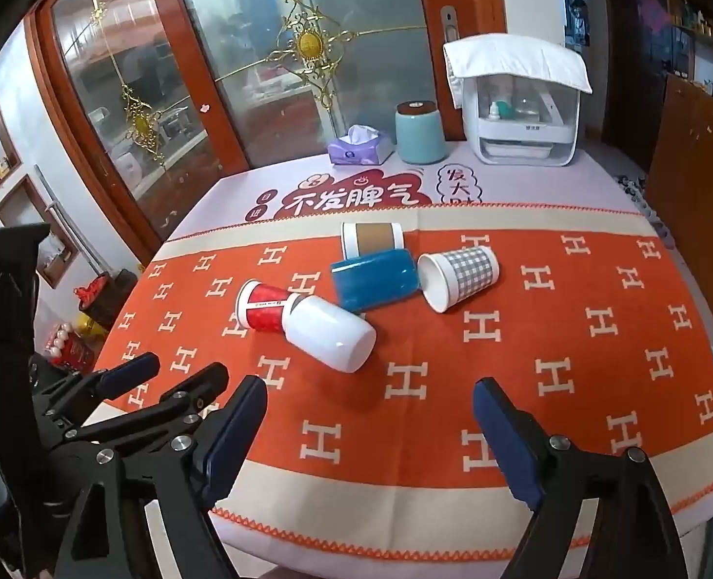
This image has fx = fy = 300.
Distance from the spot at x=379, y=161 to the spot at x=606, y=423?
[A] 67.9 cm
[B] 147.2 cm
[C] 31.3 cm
[A] 67.9 cm

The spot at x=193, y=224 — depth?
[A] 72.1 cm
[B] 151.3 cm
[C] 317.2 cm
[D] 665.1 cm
[A] 72.1 cm

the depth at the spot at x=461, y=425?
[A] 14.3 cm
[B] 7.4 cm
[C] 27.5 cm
[C] 27.5 cm

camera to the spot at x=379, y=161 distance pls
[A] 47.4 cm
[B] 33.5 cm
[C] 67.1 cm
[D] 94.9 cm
[C] 67.1 cm

